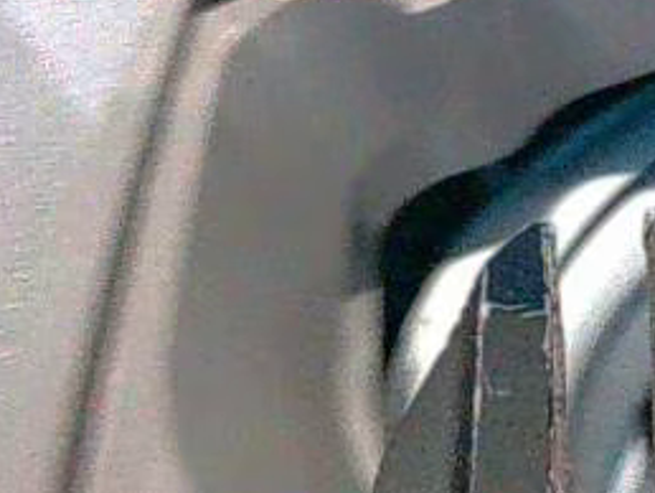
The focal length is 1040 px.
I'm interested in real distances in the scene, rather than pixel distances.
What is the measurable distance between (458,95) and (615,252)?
0.110 m

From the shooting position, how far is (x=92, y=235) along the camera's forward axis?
0.886 feet

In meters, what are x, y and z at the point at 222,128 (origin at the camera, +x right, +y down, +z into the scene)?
(-0.030, -0.035, 0.308)

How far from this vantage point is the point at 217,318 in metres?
0.264

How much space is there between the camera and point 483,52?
36.0cm

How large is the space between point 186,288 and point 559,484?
188 mm

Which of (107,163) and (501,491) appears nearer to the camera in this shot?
(501,491)

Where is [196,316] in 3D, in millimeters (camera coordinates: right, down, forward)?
(-30, 16, 257)

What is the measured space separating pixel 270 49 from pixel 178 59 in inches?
1.14

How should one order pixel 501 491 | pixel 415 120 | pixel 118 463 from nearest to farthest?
pixel 501 491
pixel 118 463
pixel 415 120

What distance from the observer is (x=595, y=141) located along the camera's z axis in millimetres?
423

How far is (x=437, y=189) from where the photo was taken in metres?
0.394

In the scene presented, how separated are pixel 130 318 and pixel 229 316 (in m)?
0.029

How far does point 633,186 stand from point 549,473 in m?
0.371

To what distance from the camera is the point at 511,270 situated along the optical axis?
95 mm

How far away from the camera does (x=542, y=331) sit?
0.289ft

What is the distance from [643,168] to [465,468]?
14.78 inches

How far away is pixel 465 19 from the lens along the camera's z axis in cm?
35.2

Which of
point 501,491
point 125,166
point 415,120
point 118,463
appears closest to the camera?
point 501,491

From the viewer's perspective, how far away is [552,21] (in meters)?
0.363

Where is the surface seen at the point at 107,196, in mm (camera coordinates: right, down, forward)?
(-57, -14, 282)

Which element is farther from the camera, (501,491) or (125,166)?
(125,166)

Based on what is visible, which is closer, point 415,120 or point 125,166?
point 125,166
